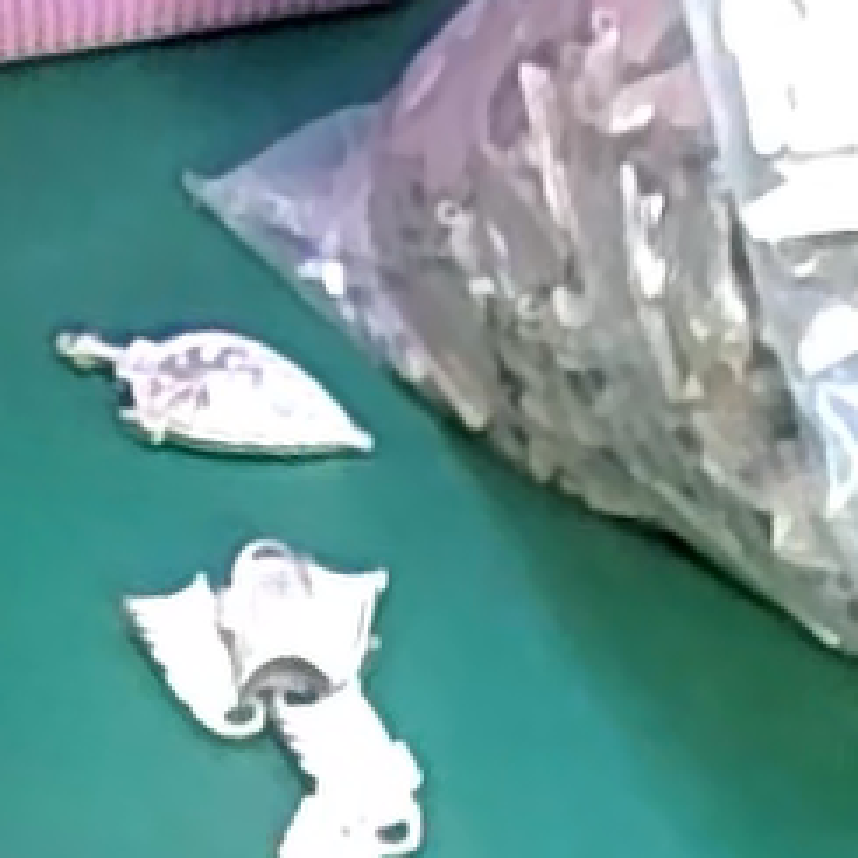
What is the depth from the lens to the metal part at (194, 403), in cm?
40.8
